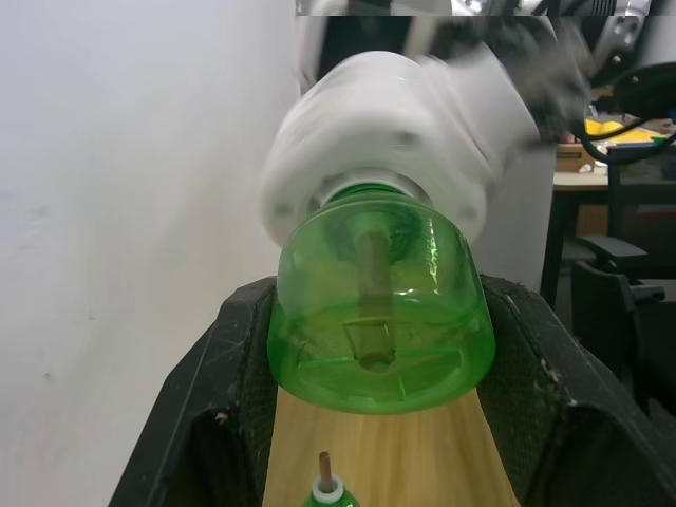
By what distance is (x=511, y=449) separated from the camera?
7.0 cm

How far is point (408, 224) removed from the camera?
0.257 ft

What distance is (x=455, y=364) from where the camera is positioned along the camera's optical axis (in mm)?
73

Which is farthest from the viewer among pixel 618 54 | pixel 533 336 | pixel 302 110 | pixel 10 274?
pixel 618 54

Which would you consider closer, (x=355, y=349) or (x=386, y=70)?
(x=355, y=349)

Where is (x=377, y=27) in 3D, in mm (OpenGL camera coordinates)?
(16, 88, -161)

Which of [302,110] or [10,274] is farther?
[10,274]

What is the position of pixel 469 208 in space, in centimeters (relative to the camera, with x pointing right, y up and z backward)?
(3.3, 1.1, -10.3)

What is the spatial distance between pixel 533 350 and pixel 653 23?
0.791ft

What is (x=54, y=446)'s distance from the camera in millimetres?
192

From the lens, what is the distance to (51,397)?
0.193 meters

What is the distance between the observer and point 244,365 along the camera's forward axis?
0.064 meters

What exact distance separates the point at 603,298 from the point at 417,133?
969 millimetres

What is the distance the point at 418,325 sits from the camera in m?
0.068

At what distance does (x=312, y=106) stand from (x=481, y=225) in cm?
5.2

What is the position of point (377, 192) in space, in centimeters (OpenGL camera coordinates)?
(0.8, 1.2, -8.6)

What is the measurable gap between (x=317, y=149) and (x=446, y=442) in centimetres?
34.1

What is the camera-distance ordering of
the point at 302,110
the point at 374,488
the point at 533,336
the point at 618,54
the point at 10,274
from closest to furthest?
the point at 533,336, the point at 302,110, the point at 10,274, the point at 618,54, the point at 374,488

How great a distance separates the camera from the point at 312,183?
0.098 m

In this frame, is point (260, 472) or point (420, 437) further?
point (420, 437)

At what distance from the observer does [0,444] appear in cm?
16.8

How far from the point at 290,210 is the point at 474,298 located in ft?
0.169

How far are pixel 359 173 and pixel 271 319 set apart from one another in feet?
0.129
